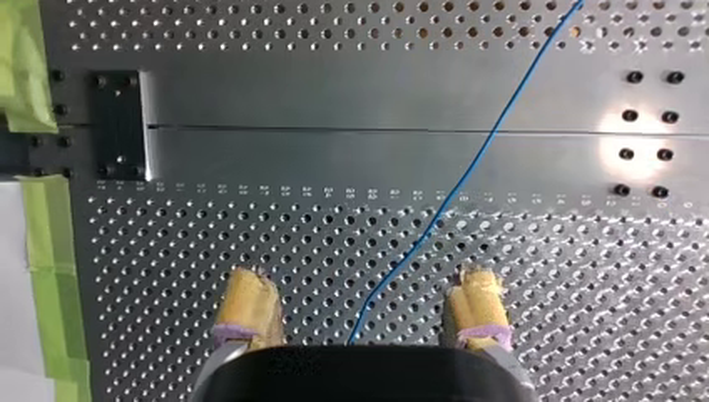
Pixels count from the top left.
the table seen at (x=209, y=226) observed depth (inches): 19
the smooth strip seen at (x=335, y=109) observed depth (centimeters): 43
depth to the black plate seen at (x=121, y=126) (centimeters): 46
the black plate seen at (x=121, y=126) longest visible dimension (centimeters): 10
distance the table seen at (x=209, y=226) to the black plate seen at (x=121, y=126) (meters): 0.12
